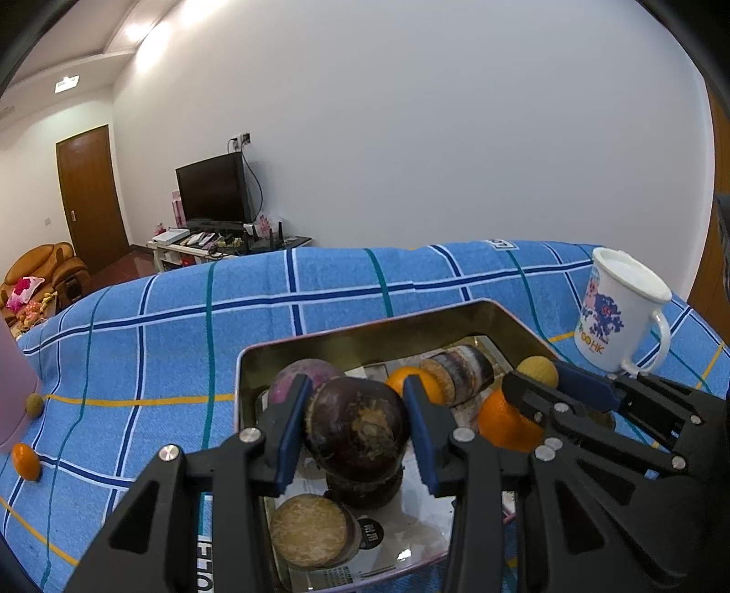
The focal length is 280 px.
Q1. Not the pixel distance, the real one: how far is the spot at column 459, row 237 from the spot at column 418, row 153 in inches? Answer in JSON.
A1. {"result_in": 16.0}

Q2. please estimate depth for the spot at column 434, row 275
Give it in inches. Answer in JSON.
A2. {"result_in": 9.9}

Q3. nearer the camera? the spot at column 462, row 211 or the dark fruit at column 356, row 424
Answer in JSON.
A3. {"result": "dark fruit at column 356, row 424"}

